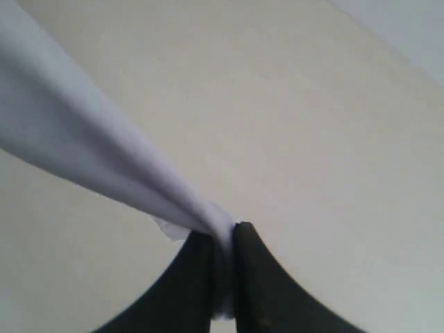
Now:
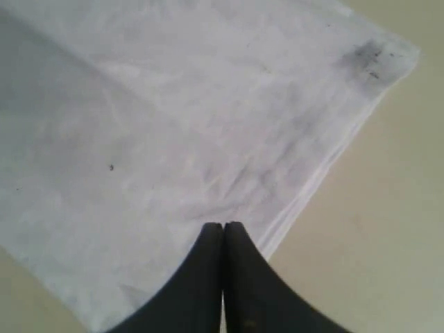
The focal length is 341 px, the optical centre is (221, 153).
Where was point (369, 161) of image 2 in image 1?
[332, 147]
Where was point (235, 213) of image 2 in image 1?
[269, 159]
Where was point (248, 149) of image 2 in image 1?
[278, 131]
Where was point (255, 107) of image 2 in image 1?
[284, 113]
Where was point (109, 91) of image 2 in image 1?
[218, 93]
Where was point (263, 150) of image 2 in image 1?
[285, 133]
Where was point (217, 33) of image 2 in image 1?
[271, 77]
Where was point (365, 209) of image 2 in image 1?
[327, 168]
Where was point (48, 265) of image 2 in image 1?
[179, 166]
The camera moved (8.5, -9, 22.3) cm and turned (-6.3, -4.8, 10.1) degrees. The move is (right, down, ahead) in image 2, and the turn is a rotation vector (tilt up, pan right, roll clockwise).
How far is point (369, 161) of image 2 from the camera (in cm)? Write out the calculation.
In image 1: (332, 147)
Lens distortion: small
Corrected for the turn = (332, 147) rotated by (6.3, 4.8, -10.1) degrees = (360, 86)
Parallax in y = 86 - 161 = -75 px
Pixels from centre = 86 - 153 = -67 px
Depth = (focal length * move down - pixels from centre * move ahead) / parallax = (341 * (-9) - (-67) * 22.3) / (-75) = (-3069 - (-1494.1)) / (-75) = -1574.9 / (-75) = 21.0 cm
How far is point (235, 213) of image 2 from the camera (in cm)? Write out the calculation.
In image 1: (269, 159)
Lens distortion: small
Corrected for the turn = (269, 159) rotated by (6.3, 4.8, -10.1) degrees = (296, 110)
Parallax in y = 110 - 213 = -103 px
Pixels from centre = 110 - 153 = -43 px
Depth = (focal length * move down - pixels from centre * move ahead) / parallax = (341 * (-9) - (-43) * 22.3) / (-103) = (-3069 - (-958.9)) / (-103) = -2110.1 / (-103) = 20.5 cm
